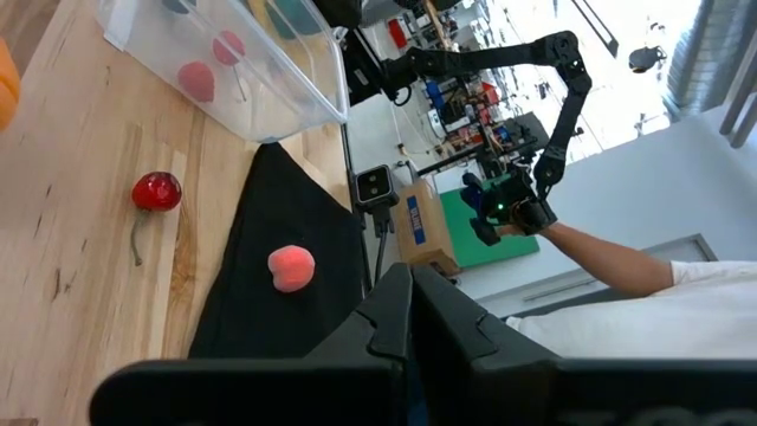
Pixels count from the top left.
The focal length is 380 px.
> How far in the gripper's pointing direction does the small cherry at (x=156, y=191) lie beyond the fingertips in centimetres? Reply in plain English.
Estimated 9.6 centimetres.
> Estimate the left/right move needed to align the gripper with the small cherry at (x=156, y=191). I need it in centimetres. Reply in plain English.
Best guess: 12.8 centimetres left.
